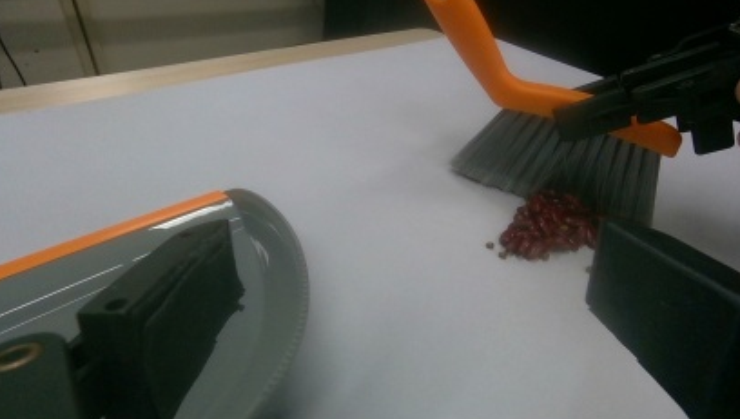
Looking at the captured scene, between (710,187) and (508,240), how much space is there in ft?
0.75

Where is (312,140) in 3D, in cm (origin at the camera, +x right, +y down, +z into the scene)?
(-4.5, -5.5, 31.4)

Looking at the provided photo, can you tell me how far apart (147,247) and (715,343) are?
220 mm

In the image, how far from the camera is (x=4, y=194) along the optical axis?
225 mm

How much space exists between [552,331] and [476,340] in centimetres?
4.3

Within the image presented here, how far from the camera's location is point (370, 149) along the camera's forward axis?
0.32 m

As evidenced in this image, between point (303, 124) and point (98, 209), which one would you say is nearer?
point (98, 209)

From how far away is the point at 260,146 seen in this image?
298mm

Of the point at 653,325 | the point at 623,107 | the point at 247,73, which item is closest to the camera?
the point at 653,325

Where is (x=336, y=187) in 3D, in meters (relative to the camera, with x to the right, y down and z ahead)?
(-0.023, -0.015, 0.270)

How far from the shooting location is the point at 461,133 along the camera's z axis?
357 mm

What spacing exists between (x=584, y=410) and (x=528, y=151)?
0.20 m

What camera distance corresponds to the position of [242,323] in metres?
0.18

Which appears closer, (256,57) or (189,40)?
(256,57)

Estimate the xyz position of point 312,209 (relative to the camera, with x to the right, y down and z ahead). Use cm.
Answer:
(-3.6, 0.0, 24.9)

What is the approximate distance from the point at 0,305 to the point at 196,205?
3.71 inches

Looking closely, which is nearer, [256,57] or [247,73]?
[247,73]

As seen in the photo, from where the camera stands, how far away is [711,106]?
0.659ft

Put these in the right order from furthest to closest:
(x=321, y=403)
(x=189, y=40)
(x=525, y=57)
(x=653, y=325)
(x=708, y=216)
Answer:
(x=189, y=40)
(x=525, y=57)
(x=708, y=216)
(x=321, y=403)
(x=653, y=325)

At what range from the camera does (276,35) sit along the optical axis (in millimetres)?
1543

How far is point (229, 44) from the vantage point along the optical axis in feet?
4.74

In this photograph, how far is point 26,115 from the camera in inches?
11.44

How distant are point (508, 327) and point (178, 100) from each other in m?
0.31
